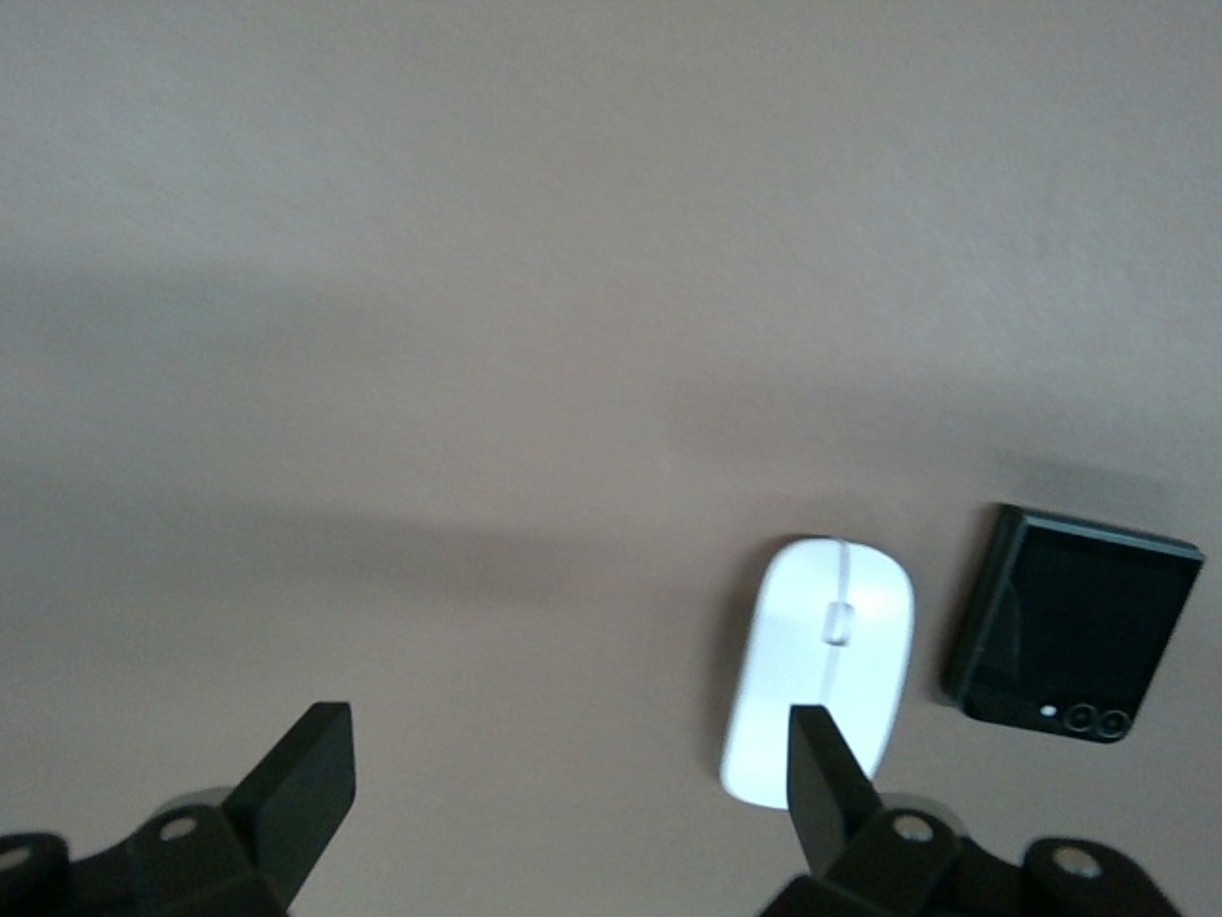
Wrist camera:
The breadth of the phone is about 0.080 m.
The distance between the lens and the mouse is 0.267 m.
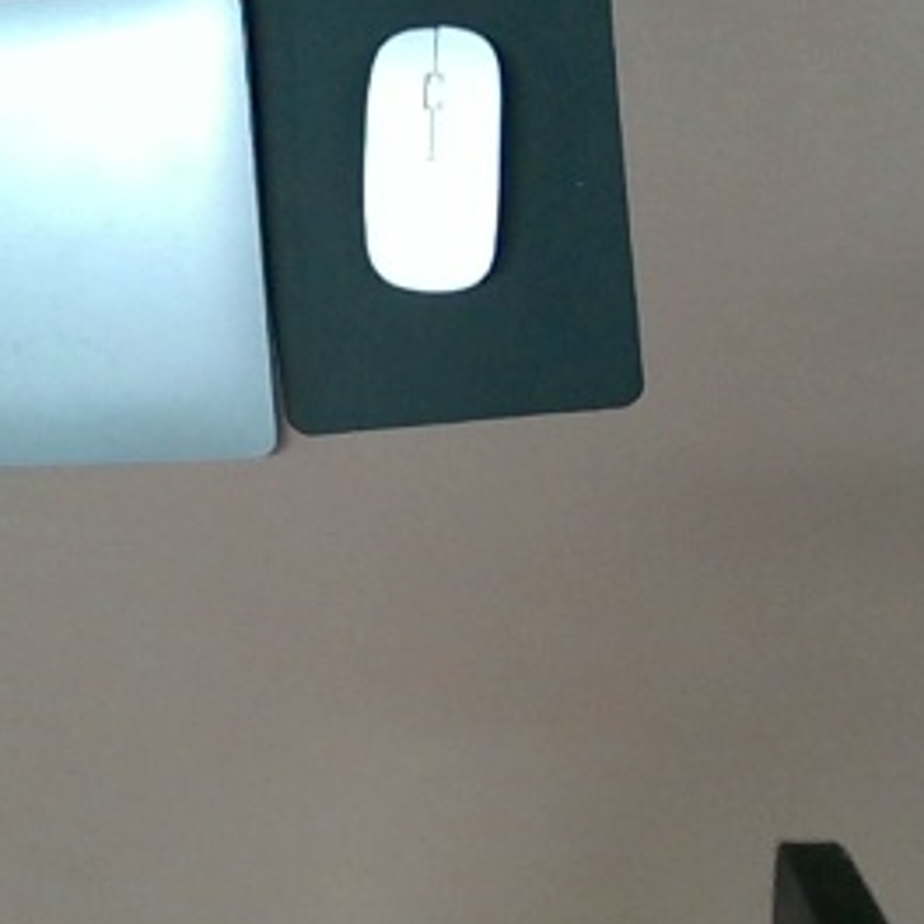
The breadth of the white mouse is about 0.060 m.
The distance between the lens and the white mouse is 0.581 m.
